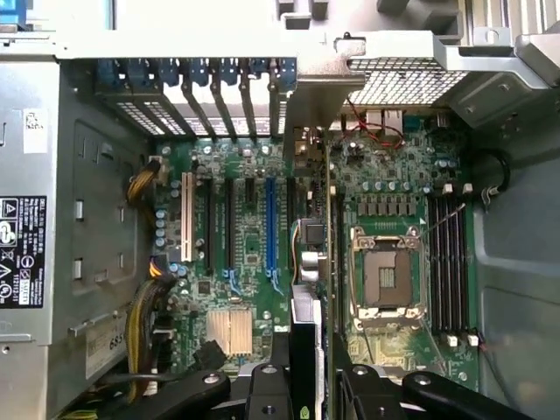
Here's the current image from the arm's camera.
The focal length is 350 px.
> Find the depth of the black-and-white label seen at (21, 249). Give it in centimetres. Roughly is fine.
roughly 19 cm
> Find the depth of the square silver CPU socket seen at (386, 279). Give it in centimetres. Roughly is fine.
roughly 34 cm
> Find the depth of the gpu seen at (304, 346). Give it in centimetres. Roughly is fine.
roughly 12 cm
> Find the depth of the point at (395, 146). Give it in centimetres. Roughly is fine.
roughly 35 cm
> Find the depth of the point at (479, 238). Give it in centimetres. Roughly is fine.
roughly 34 cm
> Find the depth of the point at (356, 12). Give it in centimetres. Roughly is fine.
roughly 38 cm
